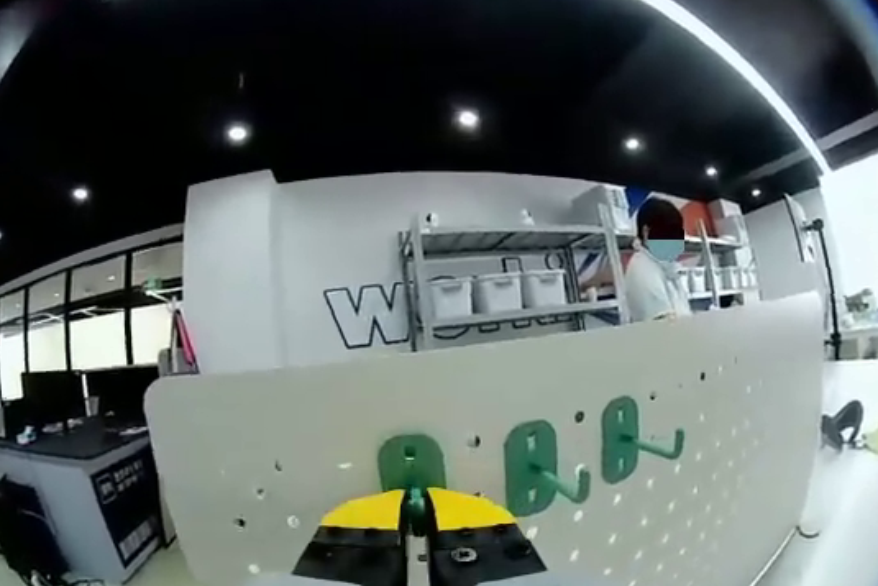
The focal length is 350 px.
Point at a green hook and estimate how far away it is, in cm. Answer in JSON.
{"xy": [414, 462], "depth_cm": 12.8}
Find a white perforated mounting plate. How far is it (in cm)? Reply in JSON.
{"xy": [696, 402], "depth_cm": 15.1}
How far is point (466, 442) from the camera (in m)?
0.13
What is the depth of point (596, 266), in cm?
285.6
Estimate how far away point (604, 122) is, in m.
2.39
